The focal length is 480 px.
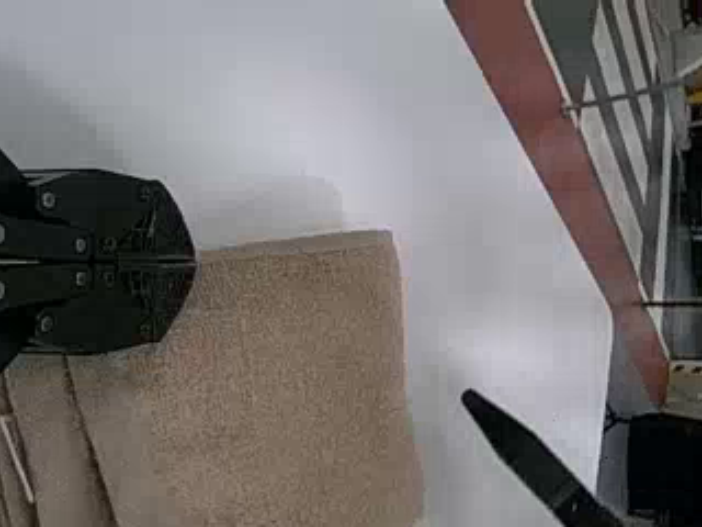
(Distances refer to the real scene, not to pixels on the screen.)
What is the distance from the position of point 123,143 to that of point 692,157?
346.56 inches

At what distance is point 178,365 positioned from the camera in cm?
20.6

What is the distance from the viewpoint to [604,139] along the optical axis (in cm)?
383.4

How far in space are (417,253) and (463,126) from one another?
5.55 inches

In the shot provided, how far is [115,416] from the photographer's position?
190 mm

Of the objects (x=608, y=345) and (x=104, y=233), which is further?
(x=608, y=345)

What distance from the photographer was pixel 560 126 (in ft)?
10.168

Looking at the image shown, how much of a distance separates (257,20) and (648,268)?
5.647m

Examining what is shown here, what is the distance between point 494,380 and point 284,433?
0.277 metres

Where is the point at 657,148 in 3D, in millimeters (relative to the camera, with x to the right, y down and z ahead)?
(3616, -1363, 5560)

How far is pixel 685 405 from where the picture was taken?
5445 millimetres

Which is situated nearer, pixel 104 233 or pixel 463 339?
pixel 104 233

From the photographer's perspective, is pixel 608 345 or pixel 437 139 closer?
pixel 437 139

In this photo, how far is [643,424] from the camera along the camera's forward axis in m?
3.702

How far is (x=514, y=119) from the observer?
253.8 cm

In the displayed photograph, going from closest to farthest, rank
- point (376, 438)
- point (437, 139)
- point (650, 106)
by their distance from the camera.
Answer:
point (376, 438), point (437, 139), point (650, 106)

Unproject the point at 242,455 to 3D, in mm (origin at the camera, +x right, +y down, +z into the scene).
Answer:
(-51, 91, 224)

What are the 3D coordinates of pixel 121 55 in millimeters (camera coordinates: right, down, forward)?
(-97, -88, 200)

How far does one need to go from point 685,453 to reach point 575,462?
3830 millimetres

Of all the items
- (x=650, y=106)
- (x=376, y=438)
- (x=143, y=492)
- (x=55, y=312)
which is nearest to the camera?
(x=55, y=312)

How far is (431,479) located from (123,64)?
1.113 feet

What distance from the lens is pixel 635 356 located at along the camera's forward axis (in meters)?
4.456

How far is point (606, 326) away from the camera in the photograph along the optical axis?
768 millimetres
